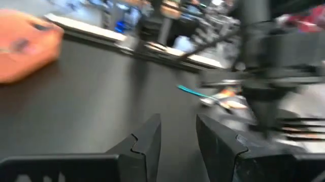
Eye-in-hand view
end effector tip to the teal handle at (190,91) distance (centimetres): 41
